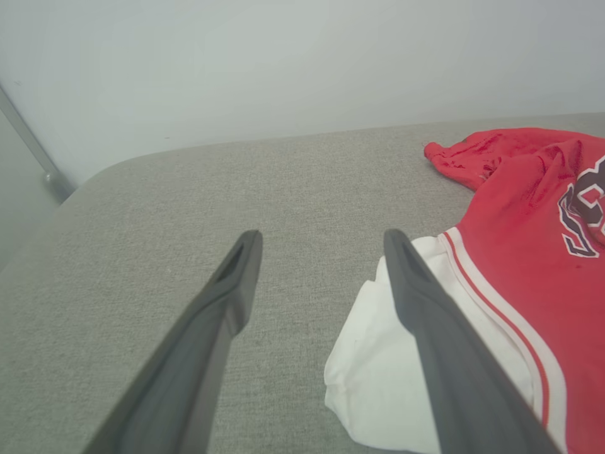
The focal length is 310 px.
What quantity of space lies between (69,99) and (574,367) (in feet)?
2.740

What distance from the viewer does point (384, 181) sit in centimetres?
32.1

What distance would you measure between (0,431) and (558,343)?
1.171ft

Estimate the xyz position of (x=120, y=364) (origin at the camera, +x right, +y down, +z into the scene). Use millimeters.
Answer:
(-123, 92, 219)

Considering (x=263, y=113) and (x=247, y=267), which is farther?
(x=263, y=113)

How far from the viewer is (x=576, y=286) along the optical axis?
19.8 centimetres

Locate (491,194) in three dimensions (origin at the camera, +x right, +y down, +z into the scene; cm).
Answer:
(16.0, -2.7, 24.5)

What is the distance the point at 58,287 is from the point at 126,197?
13.2 centimetres

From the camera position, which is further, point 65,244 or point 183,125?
point 183,125

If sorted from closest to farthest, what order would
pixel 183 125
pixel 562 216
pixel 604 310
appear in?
pixel 604 310
pixel 562 216
pixel 183 125

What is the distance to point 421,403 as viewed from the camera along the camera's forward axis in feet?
0.558

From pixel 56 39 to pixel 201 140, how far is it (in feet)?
0.946

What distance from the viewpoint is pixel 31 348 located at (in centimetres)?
24.2

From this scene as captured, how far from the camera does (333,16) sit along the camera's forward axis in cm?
51.0

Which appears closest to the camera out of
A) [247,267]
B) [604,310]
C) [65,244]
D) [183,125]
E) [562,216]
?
[247,267]

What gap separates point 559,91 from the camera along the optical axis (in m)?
0.573

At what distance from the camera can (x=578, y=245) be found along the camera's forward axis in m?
0.219

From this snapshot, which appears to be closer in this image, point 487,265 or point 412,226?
point 487,265

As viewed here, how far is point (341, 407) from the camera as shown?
0.178m

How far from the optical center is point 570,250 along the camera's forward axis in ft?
0.711

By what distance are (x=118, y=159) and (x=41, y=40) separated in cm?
24.7

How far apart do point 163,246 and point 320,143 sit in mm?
240

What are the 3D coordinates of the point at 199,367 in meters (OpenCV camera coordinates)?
(-0.021, 0.029, 0.067)
